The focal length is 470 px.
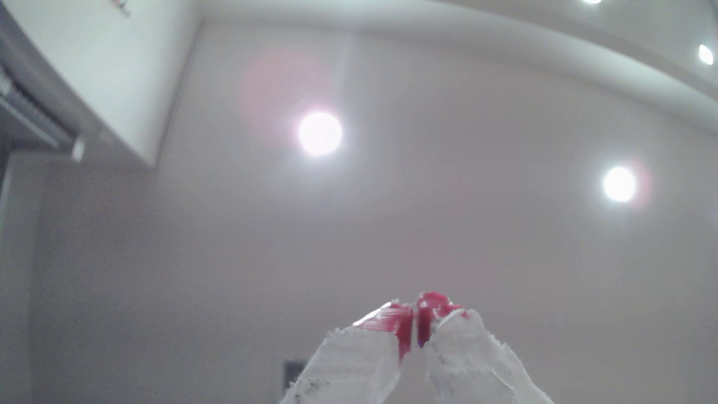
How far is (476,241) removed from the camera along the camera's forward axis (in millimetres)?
920

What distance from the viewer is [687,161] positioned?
41.01 inches

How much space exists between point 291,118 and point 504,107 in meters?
0.466

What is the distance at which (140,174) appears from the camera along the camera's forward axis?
0.860 meters

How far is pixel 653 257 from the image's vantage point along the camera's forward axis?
0.973 m

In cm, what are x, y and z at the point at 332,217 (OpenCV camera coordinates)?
(-8.6, 1.1, 89.4)

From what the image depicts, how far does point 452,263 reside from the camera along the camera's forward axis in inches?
35.65

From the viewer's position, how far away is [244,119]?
904 millimetres

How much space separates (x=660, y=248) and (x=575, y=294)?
0.313 m

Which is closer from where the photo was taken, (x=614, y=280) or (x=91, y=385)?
(x=91, y=385)

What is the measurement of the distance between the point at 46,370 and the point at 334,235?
814 millimetres

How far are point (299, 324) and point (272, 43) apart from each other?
0.601 meters

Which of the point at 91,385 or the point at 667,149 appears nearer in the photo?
the point at 91,385

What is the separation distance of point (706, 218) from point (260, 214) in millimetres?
1221

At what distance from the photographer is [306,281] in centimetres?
86.7

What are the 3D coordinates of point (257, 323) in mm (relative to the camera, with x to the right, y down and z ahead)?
(-230, 215, 843)

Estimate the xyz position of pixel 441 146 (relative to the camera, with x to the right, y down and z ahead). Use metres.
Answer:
(0.132, -0.135, 0.944)

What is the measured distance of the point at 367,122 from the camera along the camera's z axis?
3.061 feet

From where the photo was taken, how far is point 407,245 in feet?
2.957

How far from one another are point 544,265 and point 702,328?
0.641 meters
